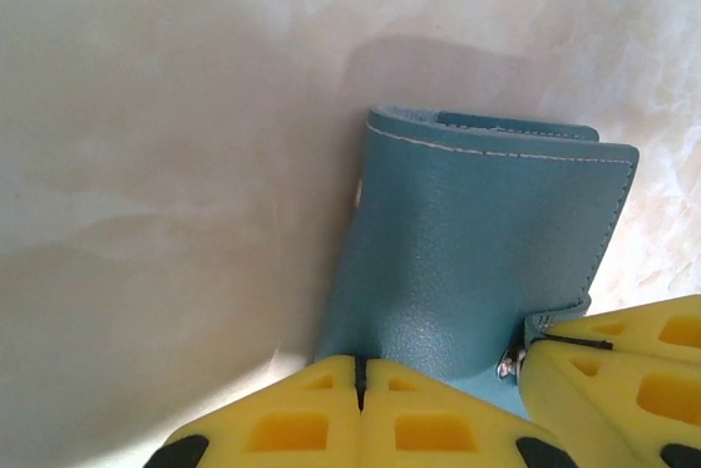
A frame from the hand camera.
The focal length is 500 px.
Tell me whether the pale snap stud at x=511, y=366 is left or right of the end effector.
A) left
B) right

B)

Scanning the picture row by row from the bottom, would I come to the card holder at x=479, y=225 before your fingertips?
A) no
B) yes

A)

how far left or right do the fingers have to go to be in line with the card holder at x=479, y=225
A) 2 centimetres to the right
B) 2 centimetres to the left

A)

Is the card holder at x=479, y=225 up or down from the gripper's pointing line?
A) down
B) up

B)

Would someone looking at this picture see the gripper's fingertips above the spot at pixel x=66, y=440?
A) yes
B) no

A)

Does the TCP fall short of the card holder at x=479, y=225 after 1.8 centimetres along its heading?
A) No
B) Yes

A)

